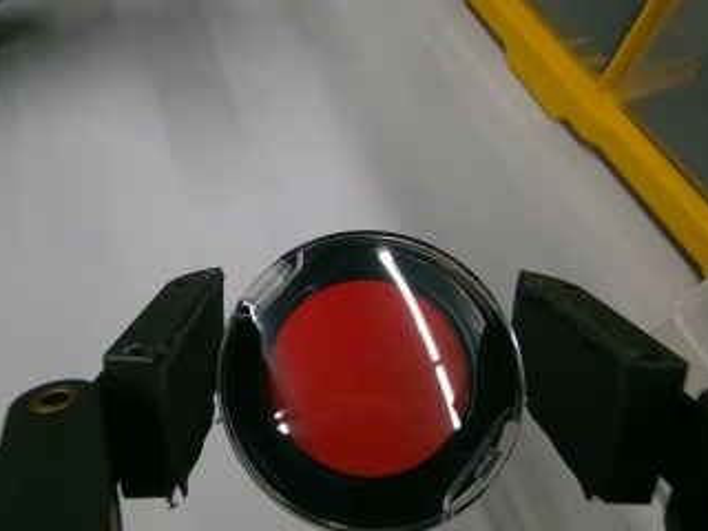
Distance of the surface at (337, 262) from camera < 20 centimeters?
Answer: yep
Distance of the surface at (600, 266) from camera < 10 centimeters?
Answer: nope
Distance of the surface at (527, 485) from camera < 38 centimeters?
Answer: yep
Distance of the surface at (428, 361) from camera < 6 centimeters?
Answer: nope
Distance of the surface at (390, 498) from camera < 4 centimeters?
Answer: nope
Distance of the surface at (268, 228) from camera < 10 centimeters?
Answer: nope
